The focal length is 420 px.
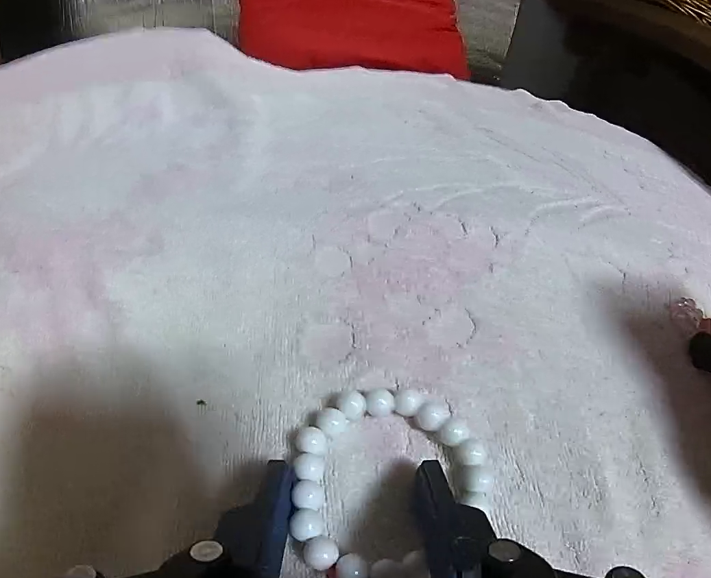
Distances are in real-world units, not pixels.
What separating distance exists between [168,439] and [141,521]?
0.097 feet

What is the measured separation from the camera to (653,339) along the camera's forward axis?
0.567ft

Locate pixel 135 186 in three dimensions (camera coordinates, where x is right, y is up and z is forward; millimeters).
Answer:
(-137, 70, 236)

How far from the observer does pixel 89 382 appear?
13.2cm

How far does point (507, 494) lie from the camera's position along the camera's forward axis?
0.115m

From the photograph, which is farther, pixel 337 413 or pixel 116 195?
pixel 116 195

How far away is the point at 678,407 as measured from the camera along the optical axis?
0.144 m

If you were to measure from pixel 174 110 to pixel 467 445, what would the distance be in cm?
37.1

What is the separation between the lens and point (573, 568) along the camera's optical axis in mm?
96

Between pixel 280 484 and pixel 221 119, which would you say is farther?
pixel 221 119

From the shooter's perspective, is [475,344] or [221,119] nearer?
[475,344]

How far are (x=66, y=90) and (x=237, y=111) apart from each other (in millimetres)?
227

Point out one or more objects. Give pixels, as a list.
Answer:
- white bead bracelet (384, 485)

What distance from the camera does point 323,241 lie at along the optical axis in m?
0.197

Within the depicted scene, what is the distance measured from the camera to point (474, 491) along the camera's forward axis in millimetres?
114

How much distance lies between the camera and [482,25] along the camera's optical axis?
2.656 feet

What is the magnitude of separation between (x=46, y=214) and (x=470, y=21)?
93.5 cm

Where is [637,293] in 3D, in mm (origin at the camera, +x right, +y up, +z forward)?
(156, 4, 196)
